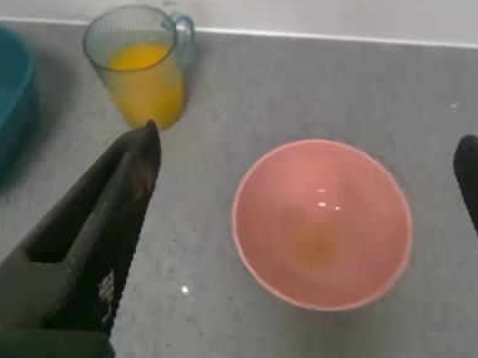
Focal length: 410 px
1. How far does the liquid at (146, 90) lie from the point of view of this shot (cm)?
38.2
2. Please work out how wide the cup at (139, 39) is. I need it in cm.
8.5
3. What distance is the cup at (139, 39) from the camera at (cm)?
41.0
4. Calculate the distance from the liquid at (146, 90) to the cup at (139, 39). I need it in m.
0.065
